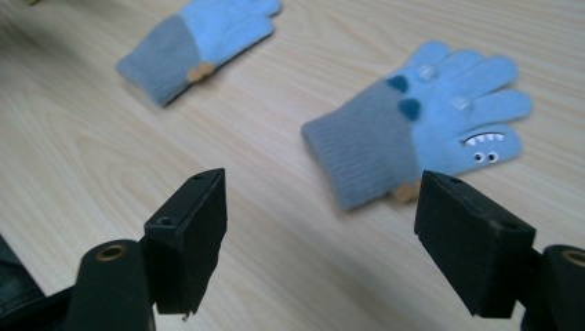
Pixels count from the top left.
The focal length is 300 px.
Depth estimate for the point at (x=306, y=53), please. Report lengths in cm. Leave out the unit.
21.6
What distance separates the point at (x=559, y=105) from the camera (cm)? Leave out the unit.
16.9
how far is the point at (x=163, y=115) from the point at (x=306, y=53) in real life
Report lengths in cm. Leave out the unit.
11.1
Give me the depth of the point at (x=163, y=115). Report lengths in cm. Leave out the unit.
20.8
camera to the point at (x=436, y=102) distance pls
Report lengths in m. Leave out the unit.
0.169
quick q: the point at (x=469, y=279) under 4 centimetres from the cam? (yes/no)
no
